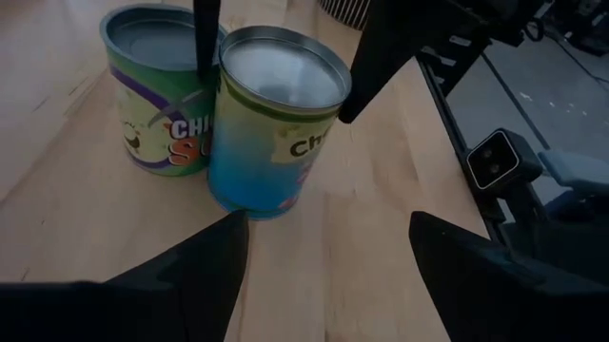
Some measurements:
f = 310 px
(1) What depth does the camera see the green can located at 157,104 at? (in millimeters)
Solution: 162 mm
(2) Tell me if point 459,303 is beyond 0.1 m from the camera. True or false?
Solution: false
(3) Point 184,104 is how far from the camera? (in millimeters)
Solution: 166 mm
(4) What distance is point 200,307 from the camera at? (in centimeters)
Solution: 6.8 cm
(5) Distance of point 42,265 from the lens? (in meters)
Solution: 0.155 m
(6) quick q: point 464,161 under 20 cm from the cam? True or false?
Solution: false
